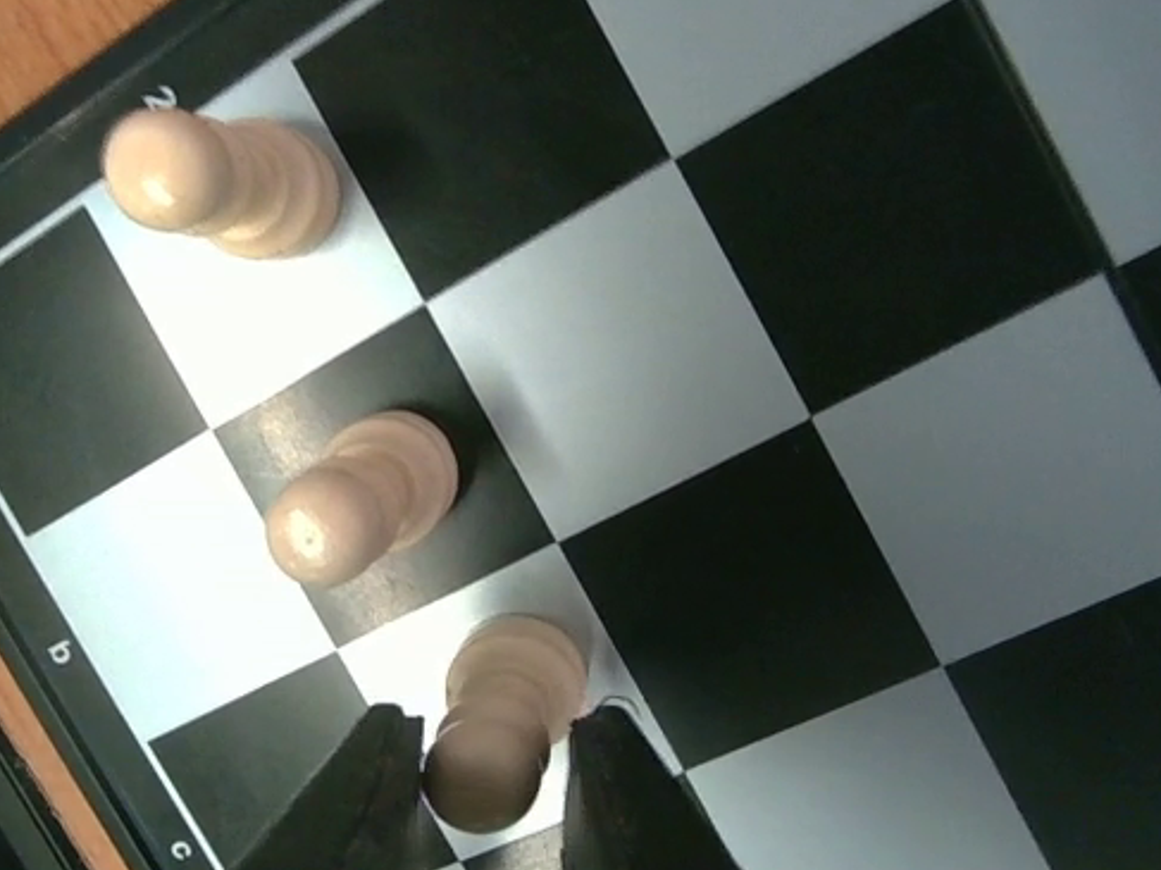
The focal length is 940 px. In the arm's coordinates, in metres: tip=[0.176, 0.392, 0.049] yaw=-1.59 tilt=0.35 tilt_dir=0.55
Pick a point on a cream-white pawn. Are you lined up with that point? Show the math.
Cream-white pawn: at (244, 184)
Spot straight below the gripper: (502, 758)
Offset right in the picture ≈ -0.025 m
Offset up in the picture ≈ 0.058 m
Picture right, in the arm's axes = (cos(yaw), sin(yaw)) = (cos(-1.59), sin(-1.59)) = (-0.019, -1.000)
Picture up, in the arm's axes = (-sin(yaw), cos(yaw)) = (1.000, -0.019)
Move = offset right × picture right + offset up × picture up = -0.025 × (-0.019, -1.000) + 0.058 × (1.000, -0.019) = (0.058, 0.024) m
Target = tip + move = (0.176, 0.392) + (0.058, 0.024) = (0.234, 0.416) m
Length of the move = √(0.058² + 0.024²) = 0.063 m
Lined up (within 0.02 m)? 0.063 ≥ 0.02, so no
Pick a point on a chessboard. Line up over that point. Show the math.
Chessboard: at (795, 227)
Spot straight below the gripper: (502, 758)
Offset right in the picture ≈ 0.027 m
Offset up in the picture ≈ 0.055 m
Picture right, in the arm's axes = (cos(yaw), sin(yaw)) = (cos(-1.59), sin(-1.59)) = (-0.019, -1.000)
Picture up, in the arm's axes = (-sin(yaw), cos(yaw)) = (1.000, -0.019)
Move = offset right × picture right + offset up × picture up = 0.027 × (-0.019, -1.000) + 0.055 × (1.000, -0.019) = (0.054, -0.028) m
Target = tip + move = (0.176, 0.392) + (0.054, -0.028) = (0.230, 0.364) m
Length of the move = √(0.054² + (-0.028)²) = 0.061 m
Already lined up (within 0.02 m)? 0.061 ≥ 0.02, so no
